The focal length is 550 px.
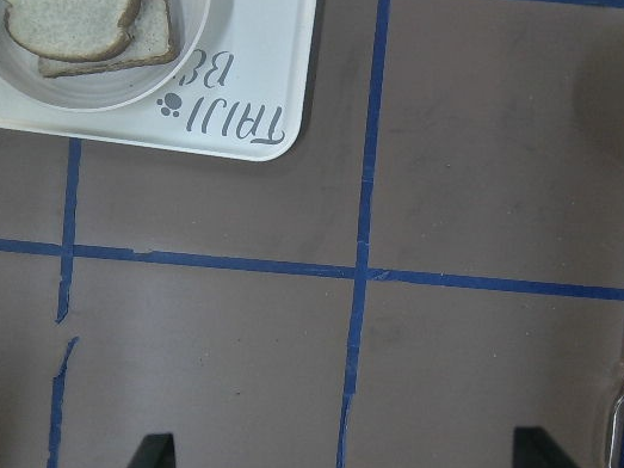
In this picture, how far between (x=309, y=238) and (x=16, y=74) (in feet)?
0.904

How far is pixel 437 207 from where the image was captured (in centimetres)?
46.0

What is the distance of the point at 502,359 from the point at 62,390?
1.206ft

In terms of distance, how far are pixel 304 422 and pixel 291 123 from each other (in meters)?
0.248

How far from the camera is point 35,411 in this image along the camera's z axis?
1.495 feet

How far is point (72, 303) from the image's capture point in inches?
17.88

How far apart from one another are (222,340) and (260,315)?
3.8cm

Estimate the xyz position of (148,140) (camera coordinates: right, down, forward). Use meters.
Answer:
(-0.134, -0.077, 0.453)

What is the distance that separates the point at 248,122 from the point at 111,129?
113 mm

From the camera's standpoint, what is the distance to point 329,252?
46.0 cm

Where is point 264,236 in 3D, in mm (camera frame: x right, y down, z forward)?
(-40, 2, 458)

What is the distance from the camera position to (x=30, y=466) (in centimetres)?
45.7

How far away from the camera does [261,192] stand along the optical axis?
457 mm

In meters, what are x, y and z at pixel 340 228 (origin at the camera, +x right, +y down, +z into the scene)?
(0.024, -0.004, 0.459)

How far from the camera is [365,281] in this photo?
46.1 centimetres

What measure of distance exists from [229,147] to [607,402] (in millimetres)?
380

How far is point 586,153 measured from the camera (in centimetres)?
46.1

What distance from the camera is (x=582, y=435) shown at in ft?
1.535
